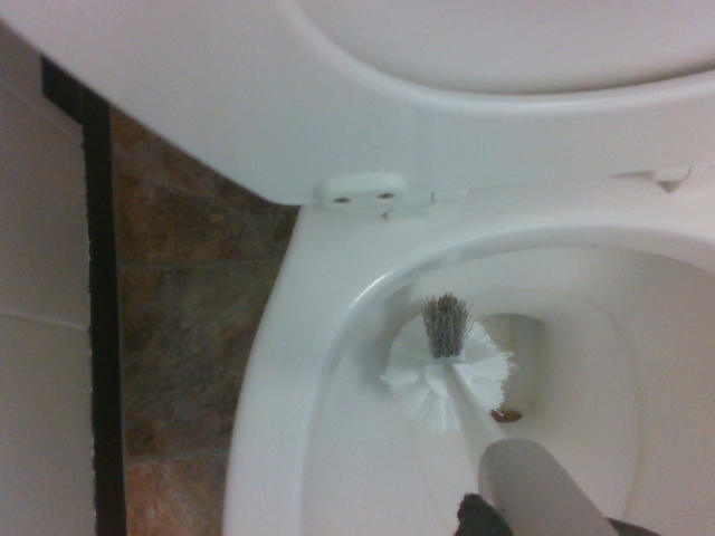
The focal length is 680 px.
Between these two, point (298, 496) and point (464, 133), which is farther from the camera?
point (298, 496)

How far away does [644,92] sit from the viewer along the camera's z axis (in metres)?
0.249

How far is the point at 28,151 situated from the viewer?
1.913ft

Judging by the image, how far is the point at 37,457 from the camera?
527 millimetres

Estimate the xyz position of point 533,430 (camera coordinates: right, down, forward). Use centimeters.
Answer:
(13.8, 13.5, 54.3)

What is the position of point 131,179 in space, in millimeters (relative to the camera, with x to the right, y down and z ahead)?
(-251, -90, 749)

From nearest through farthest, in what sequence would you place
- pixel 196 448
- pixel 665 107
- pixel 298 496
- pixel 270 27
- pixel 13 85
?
pixel 270 27 < pixel 665 107 < pixel 298 496 < pixel 13 85 < pixel 196 448

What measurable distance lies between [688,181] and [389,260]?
0.485ft

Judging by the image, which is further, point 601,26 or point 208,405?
point 208,405

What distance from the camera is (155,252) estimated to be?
2.399ft

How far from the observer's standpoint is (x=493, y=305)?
53.6cm

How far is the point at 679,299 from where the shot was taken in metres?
0.419

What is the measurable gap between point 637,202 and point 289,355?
190mm

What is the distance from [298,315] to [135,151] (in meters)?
0.493

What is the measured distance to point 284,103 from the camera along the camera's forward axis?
235 millimetres

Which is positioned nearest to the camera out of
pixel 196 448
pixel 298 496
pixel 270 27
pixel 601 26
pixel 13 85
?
pixel 270 27

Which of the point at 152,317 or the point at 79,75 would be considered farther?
the point at 152,317

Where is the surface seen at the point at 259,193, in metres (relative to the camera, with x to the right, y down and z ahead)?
(-0.044, -0.030, 0.298)

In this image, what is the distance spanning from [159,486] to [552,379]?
1.322 ft

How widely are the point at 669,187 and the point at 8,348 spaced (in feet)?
1.513

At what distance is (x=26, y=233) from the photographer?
56.1cm

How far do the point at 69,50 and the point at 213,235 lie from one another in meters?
0.541

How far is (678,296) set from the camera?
1.367 feet
